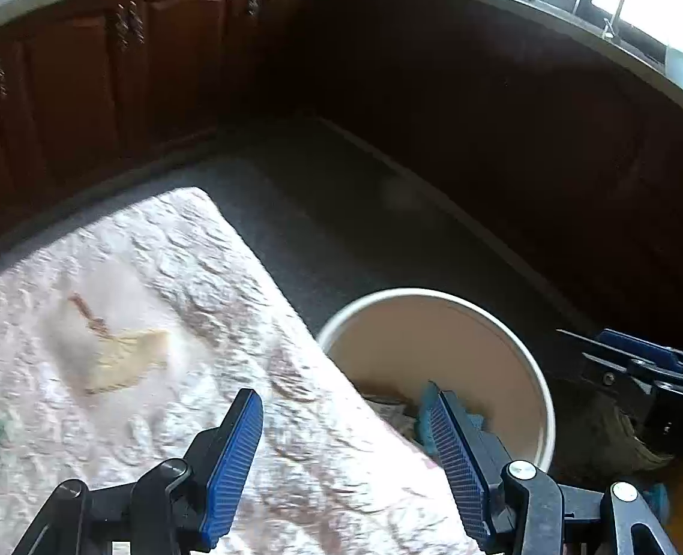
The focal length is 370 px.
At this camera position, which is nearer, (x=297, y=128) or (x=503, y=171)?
(x=503, y=171)

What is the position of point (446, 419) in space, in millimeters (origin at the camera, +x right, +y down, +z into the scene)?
(29, 39, 94)

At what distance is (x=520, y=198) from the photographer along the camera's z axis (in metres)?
1.052

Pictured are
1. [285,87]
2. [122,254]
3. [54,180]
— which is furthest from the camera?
[285,87]

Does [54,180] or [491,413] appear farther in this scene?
[54,180]

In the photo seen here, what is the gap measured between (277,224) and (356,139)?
599 millimetres

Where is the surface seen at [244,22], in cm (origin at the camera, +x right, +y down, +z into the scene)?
(-33.7, -90.2, 104.2)

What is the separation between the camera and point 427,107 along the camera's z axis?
45.61 inches

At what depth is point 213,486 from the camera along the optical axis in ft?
0.221

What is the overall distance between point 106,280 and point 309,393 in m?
0.193

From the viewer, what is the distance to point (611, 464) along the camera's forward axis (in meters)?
0.598

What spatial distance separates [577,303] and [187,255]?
115.9 centimetres

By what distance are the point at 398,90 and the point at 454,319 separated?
107.2 centimetres

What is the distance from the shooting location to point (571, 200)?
3.000 feet

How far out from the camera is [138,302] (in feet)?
0.822

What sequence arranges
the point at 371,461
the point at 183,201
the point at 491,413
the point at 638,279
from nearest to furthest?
the point at 371,461, the point at 183,201, the point at 491,413, the point at 638,279

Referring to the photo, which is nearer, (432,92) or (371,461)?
(371,461)

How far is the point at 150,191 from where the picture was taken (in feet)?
3.897

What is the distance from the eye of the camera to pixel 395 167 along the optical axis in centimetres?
141.3

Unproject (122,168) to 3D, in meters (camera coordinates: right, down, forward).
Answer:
(-0.773, -0.404, 1.108)

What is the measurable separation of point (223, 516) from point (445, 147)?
4.219 ft

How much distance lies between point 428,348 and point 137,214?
37.2 cm

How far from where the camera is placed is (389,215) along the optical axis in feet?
4.099
